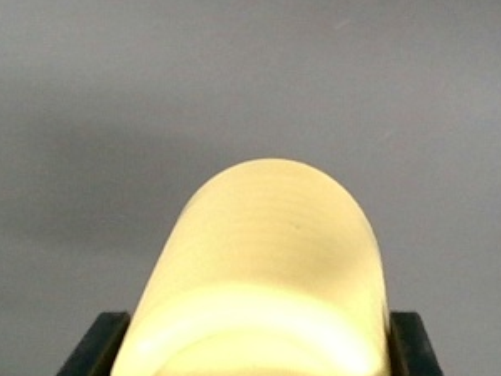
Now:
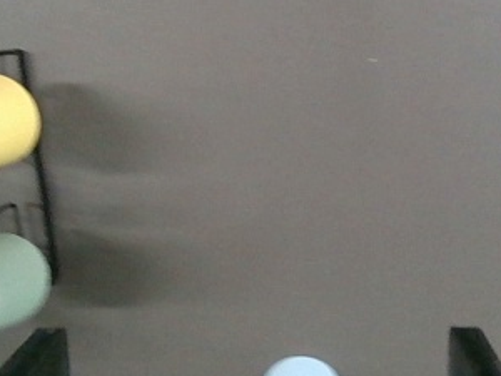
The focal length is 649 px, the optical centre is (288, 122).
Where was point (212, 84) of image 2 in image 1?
[74, 244]
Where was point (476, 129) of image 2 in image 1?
hidden
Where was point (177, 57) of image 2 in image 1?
[36, 204]
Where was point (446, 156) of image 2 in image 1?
out of view
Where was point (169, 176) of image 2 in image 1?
[5, 339]
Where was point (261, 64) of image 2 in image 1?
[136, 232]
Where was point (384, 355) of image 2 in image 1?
out of view
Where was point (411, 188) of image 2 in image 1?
out of view
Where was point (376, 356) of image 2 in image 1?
out of view
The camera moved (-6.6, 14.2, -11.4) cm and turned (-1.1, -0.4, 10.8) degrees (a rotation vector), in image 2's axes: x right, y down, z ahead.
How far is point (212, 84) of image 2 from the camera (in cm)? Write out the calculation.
Match in image 1: (74, 244)
Lens distortion: small
With the camera's turn undone = (74, 244) rotated by (1.1, 0.4, -10.8) degrees = (105, 268)
Parallax in y = 268 - 84 = 184 px
Pixels from centre = 268 - 122 = 146 px
Depth = (focal length * move down - pixels from centre * move ahead) / parallax = (649 * 14.2 - 146 * (-11.4)) / 184 = (9215.8 - (-1664.4)) / 184 = 10880.2 / 184 = 59.1 cm
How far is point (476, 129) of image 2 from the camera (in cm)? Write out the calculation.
Match in image 1: hidden, so can't triangulate
Depth ~ 59.8 cm
